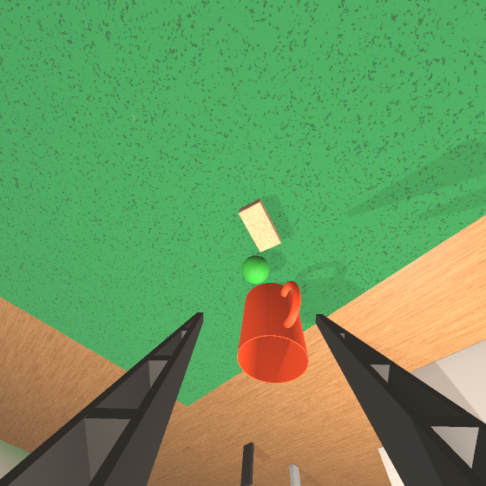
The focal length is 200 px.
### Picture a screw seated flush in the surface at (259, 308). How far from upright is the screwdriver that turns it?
90 deg.

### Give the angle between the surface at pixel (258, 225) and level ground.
0 deg.

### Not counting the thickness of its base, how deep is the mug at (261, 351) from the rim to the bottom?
10 centimeters.

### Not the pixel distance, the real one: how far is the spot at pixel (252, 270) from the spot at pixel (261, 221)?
7 centimeters.

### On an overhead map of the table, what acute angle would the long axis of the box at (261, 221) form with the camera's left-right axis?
61 deg.

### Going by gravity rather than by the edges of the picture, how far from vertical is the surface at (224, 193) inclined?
90 deg.

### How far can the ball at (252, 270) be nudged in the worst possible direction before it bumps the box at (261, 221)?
1 centimeter.

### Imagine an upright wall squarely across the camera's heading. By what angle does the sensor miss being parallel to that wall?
65 deg.

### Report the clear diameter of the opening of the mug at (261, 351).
8 centimeters.

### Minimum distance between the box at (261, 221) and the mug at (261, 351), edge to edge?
5 centimeters.

